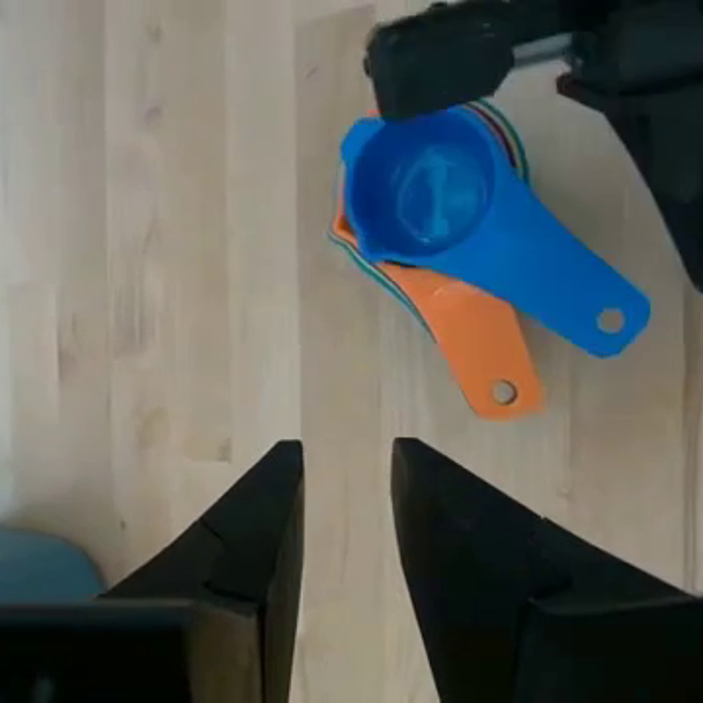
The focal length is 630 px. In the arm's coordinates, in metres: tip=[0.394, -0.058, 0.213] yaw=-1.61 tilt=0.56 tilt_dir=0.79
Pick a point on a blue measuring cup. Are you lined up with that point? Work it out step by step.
Blue measuring cup: at (450, 217)
Going straight down, the gripper lands at: (492, 409)
Gap right in the picture ≈ -0.017 m
Gap up in the picture ≈ 0.081 m
Picture right, in the arm's axes = (cos(yaw), sin(yaw)) = (cos(-1.61), sin(-1.61)) = (-0.039, -0.999)
Picture up, in the arm's axes = (-sin(yaw), cos(yaw)) = (0.999, -0.039)
Move = gap right · picture right + gap up · picture up = -0.017 · (-0.039, -0.999) + 0.081 · (0.999, -0.039) = (0.082, 0.014) m
New position = tip + move = (0.394, -0.058) + (0.082, 0.014) = (0.476, -0.044) m
Length of the move = √(0.082² + 0.014²) = 0.083 m
Lined up (within 0.02 m)? 0.083 ≥ 0.02, so no
